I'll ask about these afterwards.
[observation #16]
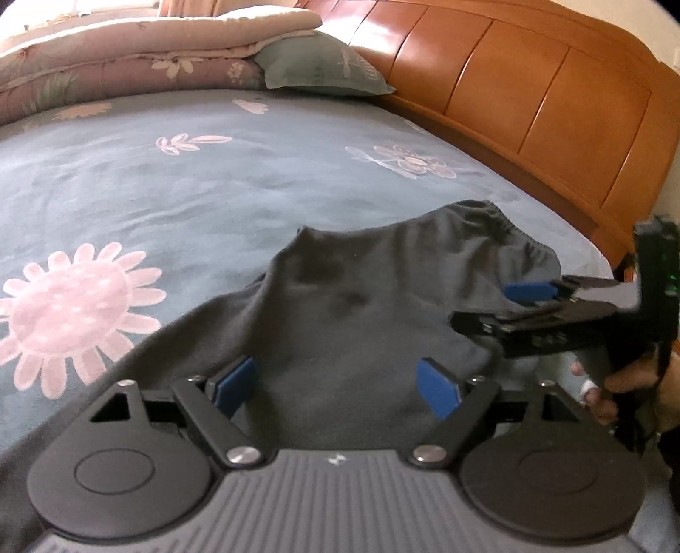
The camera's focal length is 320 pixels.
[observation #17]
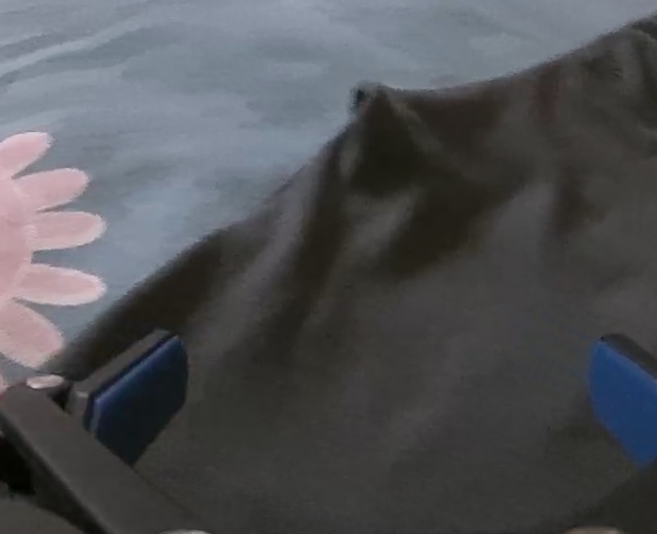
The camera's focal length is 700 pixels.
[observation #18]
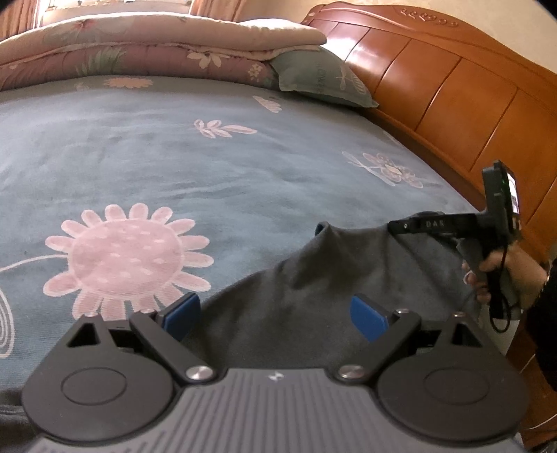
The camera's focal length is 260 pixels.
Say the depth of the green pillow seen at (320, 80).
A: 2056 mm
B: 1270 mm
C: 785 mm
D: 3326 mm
C: 785 mm
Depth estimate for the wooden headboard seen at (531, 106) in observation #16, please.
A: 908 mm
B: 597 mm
B: 597 mm
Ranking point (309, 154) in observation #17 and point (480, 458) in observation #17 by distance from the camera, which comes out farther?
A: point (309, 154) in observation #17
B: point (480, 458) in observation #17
A: point (309, 154) in observation #17
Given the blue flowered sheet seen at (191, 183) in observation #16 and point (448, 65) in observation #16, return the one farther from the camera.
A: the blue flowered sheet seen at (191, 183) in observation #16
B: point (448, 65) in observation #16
B: point (448, 65) in observation #16
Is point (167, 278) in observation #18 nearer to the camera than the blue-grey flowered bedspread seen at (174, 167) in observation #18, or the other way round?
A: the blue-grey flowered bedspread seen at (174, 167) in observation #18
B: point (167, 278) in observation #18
B: point (167, 278) in observation #18
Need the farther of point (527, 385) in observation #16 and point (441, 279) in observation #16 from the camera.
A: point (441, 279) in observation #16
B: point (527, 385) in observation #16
A: point (441, 279) in observation #16
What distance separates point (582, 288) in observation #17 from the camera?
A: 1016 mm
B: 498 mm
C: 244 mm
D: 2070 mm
C: 244 mm
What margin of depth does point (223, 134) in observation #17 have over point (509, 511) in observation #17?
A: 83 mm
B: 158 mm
A: 83 mm
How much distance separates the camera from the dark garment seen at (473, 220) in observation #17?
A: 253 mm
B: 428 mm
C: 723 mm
A: 253 mm
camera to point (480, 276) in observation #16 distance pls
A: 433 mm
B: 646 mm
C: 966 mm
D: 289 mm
D: 289 mm
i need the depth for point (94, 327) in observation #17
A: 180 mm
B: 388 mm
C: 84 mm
A: 180 mm
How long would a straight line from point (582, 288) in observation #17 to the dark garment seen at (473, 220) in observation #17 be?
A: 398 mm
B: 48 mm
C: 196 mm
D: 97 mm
B: 48 mm
